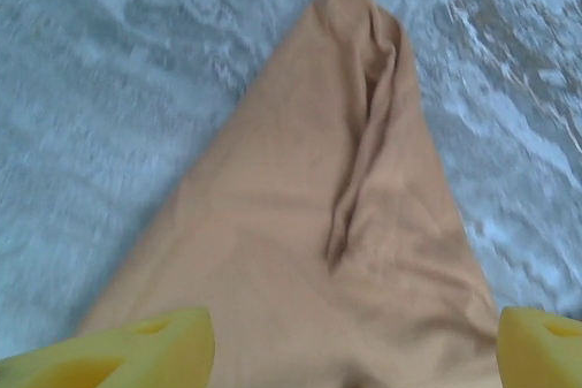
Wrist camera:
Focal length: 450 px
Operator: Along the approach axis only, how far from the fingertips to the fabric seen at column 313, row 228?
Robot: Close to 8.2 centimeters.
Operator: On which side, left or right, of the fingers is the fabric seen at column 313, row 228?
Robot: Left, I think.
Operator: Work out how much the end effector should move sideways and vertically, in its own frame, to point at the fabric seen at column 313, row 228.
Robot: It's 1.6 centimeters to the left and 3.0 centimeters down in the gripper's frame.
